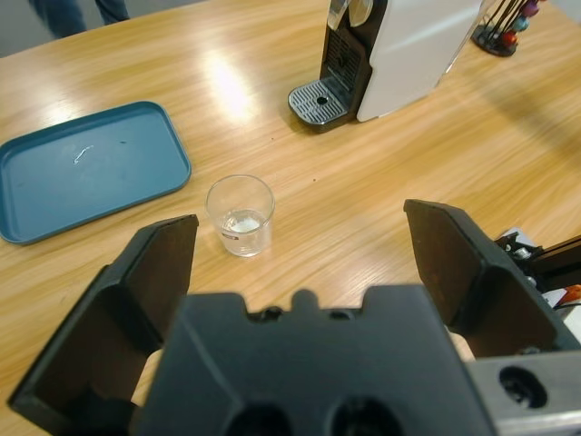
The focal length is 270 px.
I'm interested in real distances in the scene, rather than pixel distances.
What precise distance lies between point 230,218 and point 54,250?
212 millimetres

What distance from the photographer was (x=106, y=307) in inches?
2.84

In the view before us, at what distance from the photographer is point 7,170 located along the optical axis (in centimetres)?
35.5

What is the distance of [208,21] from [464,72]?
1.688 feet

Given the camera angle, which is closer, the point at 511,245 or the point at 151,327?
the point at 151,327

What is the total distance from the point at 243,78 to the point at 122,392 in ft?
1.651

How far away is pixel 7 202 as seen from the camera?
0.338m

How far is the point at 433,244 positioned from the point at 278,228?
27.7cm

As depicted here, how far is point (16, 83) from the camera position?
0.414 m

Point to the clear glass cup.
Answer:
(241, 215)

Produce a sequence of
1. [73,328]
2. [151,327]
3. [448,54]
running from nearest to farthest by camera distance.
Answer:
[73,328] → [151,327] → [448,54]

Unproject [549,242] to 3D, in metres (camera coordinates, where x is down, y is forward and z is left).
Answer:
(0.011, 0.399, -0.380)

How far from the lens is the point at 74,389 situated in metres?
0.060

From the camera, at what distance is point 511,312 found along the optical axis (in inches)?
2.70

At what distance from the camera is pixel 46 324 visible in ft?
0.954

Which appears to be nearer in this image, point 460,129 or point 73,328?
point 73,328

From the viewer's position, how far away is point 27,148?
0.370 meters

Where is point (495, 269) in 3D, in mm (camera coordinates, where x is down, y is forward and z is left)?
(9, 71, -52)
